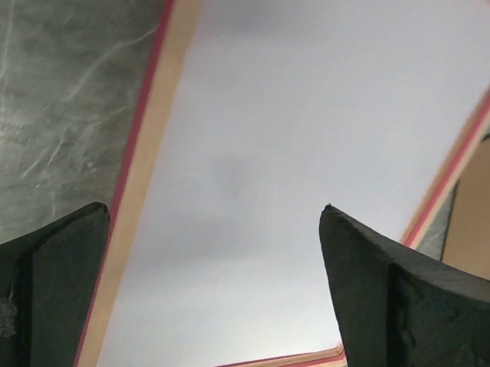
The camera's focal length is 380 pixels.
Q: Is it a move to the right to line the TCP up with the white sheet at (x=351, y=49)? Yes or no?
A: yes
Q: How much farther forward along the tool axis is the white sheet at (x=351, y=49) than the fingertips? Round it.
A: approximately 17 cm
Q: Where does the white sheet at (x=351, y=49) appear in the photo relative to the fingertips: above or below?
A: above
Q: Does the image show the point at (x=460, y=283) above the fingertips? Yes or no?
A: no
